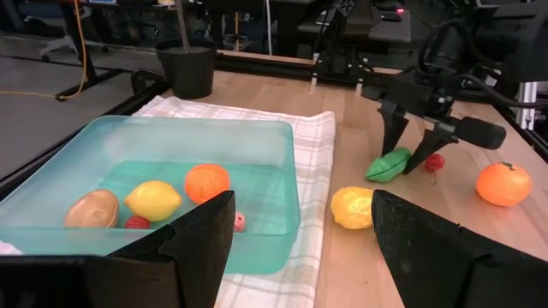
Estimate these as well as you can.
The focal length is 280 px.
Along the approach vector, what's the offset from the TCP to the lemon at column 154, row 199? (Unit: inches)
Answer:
Approximately 6.0 inches.
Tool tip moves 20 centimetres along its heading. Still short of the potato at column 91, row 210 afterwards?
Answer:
no
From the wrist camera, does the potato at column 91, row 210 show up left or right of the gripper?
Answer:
From what I can see, left.
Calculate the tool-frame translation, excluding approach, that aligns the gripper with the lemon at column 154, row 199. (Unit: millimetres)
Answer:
It's 135 millimetres to the left and 82 millimetres down in the gripper's frame.
